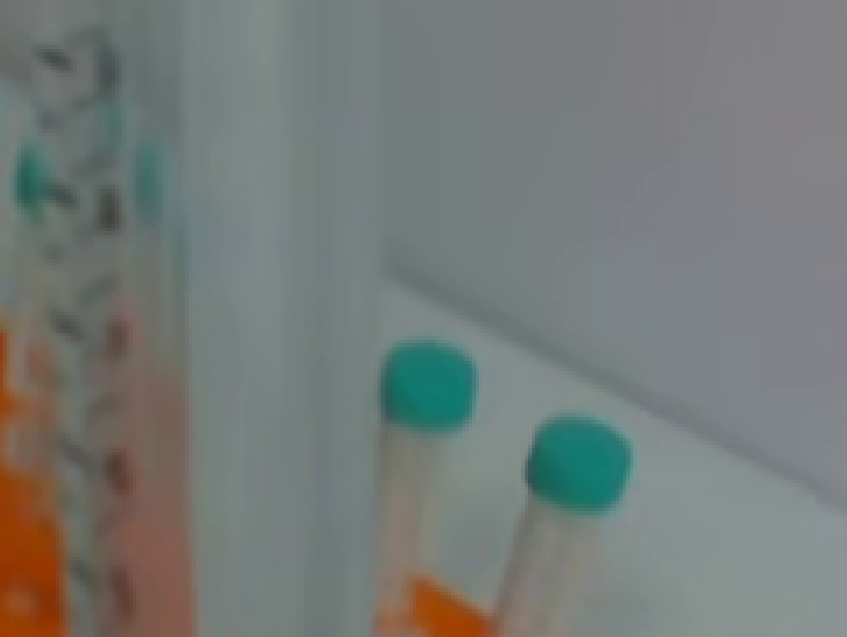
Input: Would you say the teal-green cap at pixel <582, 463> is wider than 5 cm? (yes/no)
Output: no
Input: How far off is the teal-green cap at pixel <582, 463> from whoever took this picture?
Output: 43.3 cm
